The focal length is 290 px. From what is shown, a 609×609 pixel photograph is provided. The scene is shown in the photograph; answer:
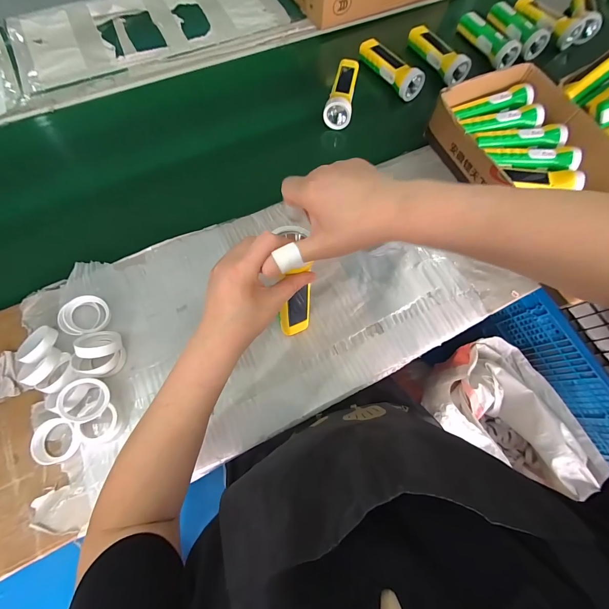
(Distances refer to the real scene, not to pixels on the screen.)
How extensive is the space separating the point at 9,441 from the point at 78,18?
34.97 inches

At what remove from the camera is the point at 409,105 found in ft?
2.065

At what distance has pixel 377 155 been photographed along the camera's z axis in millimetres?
670

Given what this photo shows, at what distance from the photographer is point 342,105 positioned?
0.560 meters

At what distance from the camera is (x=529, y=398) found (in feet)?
2.311

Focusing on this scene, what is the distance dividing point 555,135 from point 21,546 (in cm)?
100.0

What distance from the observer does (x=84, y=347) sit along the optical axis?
382mm

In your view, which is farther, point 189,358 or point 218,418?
point 218,418

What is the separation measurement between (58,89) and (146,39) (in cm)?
22.6

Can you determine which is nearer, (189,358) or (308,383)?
(189,358)

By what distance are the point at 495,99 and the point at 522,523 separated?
0.674m

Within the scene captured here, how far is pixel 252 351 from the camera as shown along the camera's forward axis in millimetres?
427

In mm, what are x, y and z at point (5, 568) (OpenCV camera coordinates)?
(-345, 304, 332)

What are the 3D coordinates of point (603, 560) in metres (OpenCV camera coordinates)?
(0.154, 0.131, 0.148)

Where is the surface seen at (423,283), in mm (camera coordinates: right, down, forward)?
(195, -35, 475)

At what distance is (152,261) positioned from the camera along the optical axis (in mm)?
468

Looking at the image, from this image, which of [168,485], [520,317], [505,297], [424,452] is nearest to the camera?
[424,452]

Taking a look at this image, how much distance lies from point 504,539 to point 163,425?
26.7 cm

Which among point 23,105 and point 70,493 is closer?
point 70,493

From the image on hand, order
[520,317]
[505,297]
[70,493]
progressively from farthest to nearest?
[520,317]
[505,297]
[70,493]

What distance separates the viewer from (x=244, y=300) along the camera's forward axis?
271 millimetres

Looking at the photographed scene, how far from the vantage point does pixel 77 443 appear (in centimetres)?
37.3

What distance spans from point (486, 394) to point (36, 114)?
1126 millimetres
